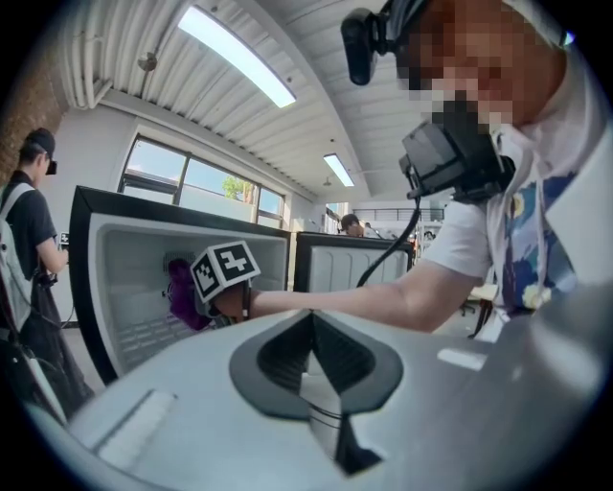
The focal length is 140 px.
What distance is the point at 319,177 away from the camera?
3428 mm

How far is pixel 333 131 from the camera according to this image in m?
1.828

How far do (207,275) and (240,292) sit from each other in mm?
55

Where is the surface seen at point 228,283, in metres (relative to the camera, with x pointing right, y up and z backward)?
(-0.108, -0.058, -0.173)

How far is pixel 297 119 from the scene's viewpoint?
1.615 metres

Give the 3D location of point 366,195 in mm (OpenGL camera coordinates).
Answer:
(1564, 1236, -3704)

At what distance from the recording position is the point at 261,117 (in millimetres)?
1567

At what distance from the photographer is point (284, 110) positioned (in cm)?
146.2

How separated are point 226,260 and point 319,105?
6.720 feet

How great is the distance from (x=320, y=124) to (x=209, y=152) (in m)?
1.844

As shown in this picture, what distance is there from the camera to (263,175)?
116.84 inches

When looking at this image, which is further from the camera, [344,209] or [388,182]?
[344,209]

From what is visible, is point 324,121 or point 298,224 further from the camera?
point 298,224

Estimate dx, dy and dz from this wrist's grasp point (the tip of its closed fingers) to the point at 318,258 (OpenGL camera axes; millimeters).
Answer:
(16, 5, -260)

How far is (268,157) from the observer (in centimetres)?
264.0

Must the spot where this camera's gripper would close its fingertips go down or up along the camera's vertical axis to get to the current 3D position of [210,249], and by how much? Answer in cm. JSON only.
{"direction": "up", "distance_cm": 4.0}

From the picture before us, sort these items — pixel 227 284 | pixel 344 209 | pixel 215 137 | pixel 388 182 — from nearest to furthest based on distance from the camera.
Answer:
pixel 227 284 < pixel 215 137 < pixel 388 182 < pixel 344 209

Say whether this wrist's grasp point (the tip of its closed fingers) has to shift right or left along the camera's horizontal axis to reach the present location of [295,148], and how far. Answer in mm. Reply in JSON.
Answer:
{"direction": "left", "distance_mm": 257}

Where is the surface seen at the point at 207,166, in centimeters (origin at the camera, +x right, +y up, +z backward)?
(-185.3, 133.9, -212.1)

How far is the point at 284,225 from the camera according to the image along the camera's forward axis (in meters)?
3.789

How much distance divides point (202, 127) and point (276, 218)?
2.579m

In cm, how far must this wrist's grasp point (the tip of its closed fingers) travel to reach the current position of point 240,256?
15.2

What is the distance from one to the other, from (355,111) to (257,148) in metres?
1.798

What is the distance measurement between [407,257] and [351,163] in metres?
2.801

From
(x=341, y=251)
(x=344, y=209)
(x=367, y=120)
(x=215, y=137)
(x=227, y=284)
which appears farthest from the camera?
(x=344, y=209)

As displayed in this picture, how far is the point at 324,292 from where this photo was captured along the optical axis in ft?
1.228

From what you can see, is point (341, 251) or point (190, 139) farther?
point (190, 139)
